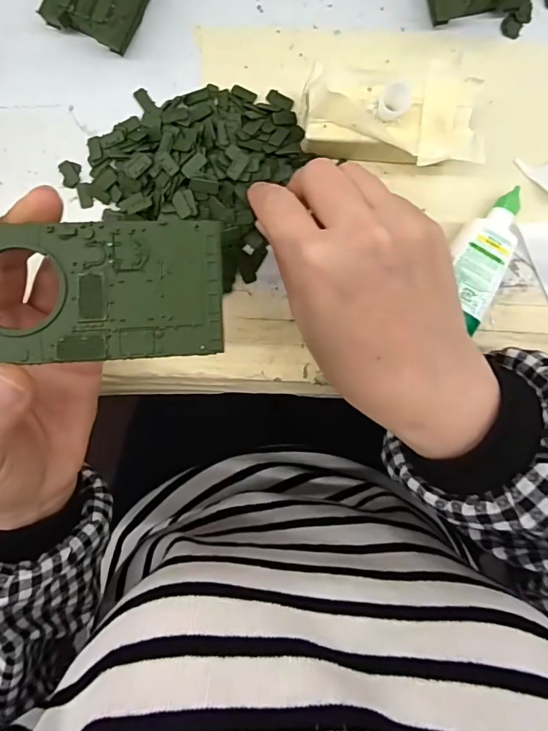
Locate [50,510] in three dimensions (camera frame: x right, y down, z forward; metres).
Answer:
(-0.112, 0.069, 0.244)

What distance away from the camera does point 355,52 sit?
0.779ft

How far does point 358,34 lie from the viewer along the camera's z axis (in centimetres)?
23.6

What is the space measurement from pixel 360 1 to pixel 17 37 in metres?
0.19

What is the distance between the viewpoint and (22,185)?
0.808 feet

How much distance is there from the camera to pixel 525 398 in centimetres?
21.9

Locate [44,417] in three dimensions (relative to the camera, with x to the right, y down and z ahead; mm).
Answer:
(-105, 22, 216)

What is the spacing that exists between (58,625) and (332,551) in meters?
0.16

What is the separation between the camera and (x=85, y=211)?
0.25 m

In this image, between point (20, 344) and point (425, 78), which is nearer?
point (20, 344)

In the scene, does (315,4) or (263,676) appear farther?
(315,4)

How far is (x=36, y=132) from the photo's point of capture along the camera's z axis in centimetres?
24.1

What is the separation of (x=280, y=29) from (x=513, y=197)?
0.510ft

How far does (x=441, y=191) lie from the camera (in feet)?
0.82

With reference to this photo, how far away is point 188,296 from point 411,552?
19.8 cm

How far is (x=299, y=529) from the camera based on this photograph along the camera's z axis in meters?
0.30

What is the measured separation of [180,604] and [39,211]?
17.7 centimetres

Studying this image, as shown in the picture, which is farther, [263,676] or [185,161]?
[185,161]

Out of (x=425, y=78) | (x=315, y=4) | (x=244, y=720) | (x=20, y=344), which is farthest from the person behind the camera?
(x=315, y=4)

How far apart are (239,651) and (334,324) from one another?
135 mm

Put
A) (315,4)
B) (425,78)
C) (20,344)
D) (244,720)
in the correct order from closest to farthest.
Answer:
(20,344) < (244,720) < (425,78) < (315,4)

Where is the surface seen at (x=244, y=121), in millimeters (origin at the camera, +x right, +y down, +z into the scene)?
(-16, -130, 232)

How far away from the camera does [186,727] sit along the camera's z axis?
18.8 cm
